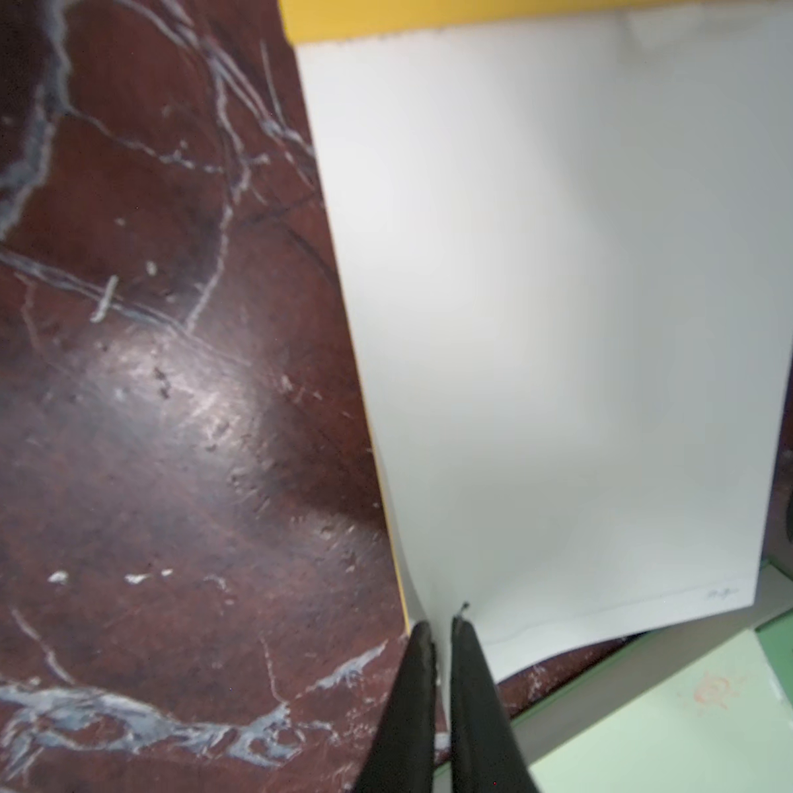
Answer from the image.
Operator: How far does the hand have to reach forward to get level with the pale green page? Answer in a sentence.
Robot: Along where the gripper points, the separation between its tips and the pale green page is 1.6 centimeters.
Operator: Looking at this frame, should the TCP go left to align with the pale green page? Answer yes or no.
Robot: no
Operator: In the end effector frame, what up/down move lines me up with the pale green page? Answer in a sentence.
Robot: In the eye-in-hand camera, the up/down gap between the gripper's aim and the pale green page is 6.1 centimeters down.
